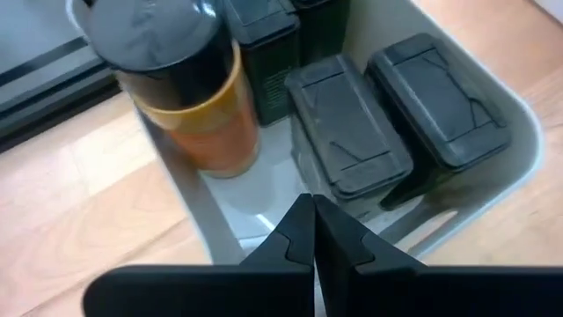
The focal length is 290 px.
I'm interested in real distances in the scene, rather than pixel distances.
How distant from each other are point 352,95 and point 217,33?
0.055m

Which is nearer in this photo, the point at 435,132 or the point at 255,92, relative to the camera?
the point at 435,132

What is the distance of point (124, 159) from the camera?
19.8cm

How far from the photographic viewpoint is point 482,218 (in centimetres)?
17.6

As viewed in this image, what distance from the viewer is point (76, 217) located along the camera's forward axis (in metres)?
0.186

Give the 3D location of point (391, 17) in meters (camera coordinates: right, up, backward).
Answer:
(0.054, 0.072, -0.141)

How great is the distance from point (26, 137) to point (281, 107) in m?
0.188

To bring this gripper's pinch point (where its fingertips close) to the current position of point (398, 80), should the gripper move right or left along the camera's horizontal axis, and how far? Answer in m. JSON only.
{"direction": "right", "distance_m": 0.035}

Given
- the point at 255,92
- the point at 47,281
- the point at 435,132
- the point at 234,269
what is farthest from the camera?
the point at 47,281

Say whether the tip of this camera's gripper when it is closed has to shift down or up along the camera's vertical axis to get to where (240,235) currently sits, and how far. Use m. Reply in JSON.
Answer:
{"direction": "down", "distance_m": 0.027}

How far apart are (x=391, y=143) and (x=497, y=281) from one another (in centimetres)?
7.5

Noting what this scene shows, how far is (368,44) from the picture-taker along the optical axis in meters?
0.164

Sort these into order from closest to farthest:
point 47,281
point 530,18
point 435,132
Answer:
1. point 435,132
2. point 47,281
3. point 530,18

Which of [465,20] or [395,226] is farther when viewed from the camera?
[465,20]

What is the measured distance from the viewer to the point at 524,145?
0.106 metres

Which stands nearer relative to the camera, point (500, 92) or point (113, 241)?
point (500, 92)

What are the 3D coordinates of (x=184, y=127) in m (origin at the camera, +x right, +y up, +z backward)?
(-0.041, 0.014, -0.117)

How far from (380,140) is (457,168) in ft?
0.093

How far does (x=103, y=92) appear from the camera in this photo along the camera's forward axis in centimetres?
20.9

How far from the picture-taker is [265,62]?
132 mm

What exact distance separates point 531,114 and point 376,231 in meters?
0.096

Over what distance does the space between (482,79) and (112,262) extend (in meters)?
0.218

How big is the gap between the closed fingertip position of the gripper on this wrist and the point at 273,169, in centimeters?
8.2

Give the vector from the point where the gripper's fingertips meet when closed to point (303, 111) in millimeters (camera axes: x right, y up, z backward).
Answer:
(-2, 39, -4)

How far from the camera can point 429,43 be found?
114mm

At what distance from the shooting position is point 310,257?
0.061 meters

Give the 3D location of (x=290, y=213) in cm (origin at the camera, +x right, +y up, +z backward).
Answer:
(0.2, -1.6, -8.6)
